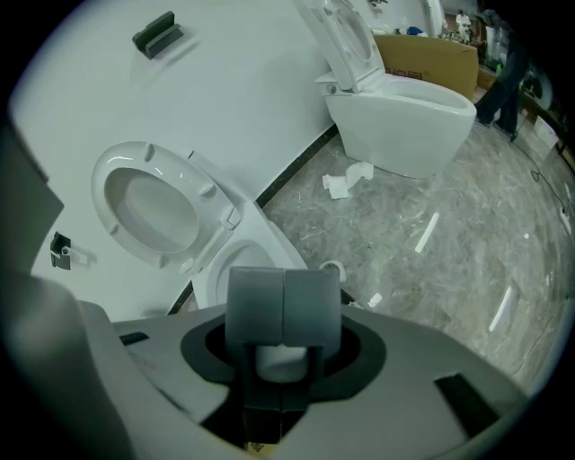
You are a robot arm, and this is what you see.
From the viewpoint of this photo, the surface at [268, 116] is 60.2 cm away.
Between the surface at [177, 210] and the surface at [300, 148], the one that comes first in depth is the surface at [177, 210].
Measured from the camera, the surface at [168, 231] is 36.3 cm away.
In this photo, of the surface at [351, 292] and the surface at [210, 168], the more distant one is the surface at [351, 292].
